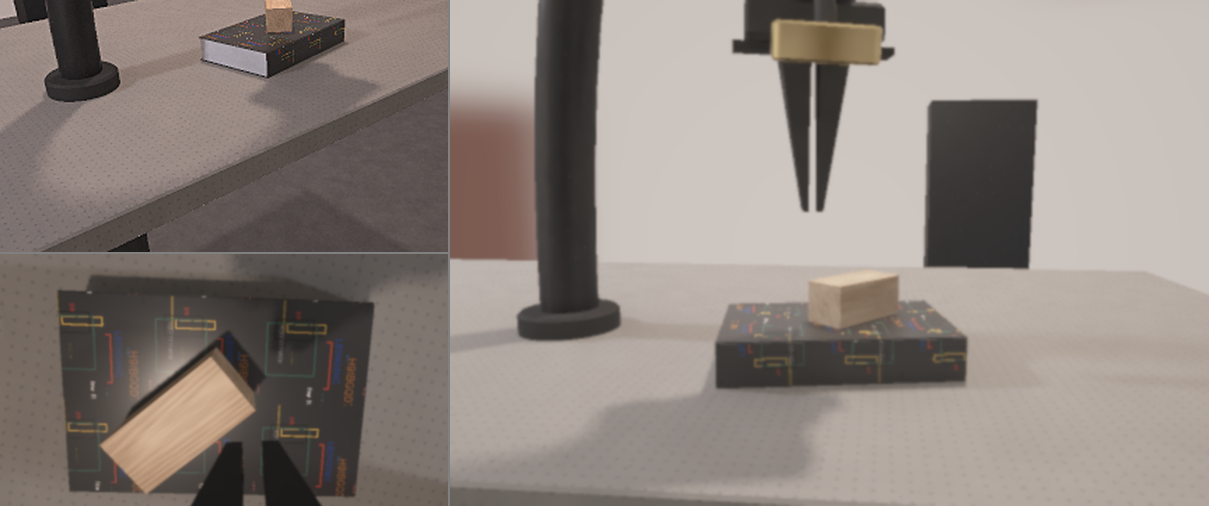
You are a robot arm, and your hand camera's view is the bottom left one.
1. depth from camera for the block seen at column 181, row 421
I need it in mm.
161 millimeters
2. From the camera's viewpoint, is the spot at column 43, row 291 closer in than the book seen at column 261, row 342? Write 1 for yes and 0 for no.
0
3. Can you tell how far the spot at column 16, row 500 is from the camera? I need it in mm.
253 millimeters
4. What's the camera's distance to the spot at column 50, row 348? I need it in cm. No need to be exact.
22 centimeters
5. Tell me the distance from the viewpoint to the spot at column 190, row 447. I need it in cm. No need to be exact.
16 centimeters
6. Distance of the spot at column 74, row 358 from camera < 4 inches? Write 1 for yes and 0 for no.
0
